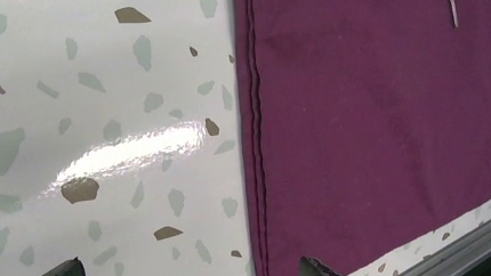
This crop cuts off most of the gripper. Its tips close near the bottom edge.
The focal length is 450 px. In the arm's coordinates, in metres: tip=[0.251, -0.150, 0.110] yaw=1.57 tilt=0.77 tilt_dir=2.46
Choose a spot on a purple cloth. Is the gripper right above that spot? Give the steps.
Purple cloth: pixel (375, 105)
Where the gripper would land: (97, 191)
Gap right in the picture ≈ 0.207 m
Gap up in the picture ≈ 0.036 m
Picture right, in the arm's axes = (cos(yaw), sin(yaw)) = (cos(1.57), sin(1.57)) = (0.001, 1.000)
Picture up, in the arm's axes = (-sin(yaw), cos(yaw)) = (-1.000, 0.001)
Move = gap right × picture right + gap up × picture up = 0.207 × (0.001, 1.000) + 0.036 × (-1.000, 0.001) = (-0.036, 0.207) m
Target = tip + move = (0.251, -0.150) + (-0.036, 0.207) = (0.215, 0.057) m
Distance to move = √((-0.036)² + 0.207²) = 0.210 m
Lined up (within 0.02 m)? 0.210 ≥ 0.02, so no
